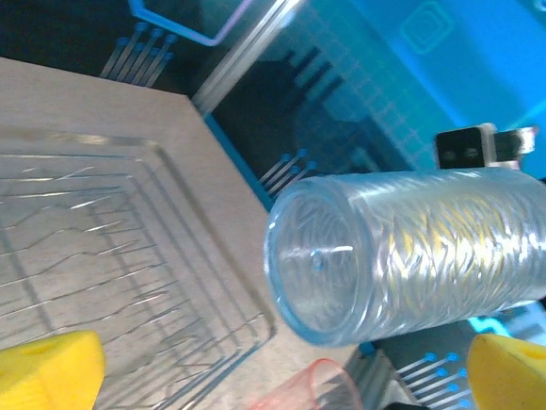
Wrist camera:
How much do the fingers need to go left or right to get in line with the translucent cup at (314, 409)? Right by 3.3 cm.
Is the translucent cup at (314, 409) beyond where the jaws end up after a 30 cm advance along their pointing direction? Return a boolean. False
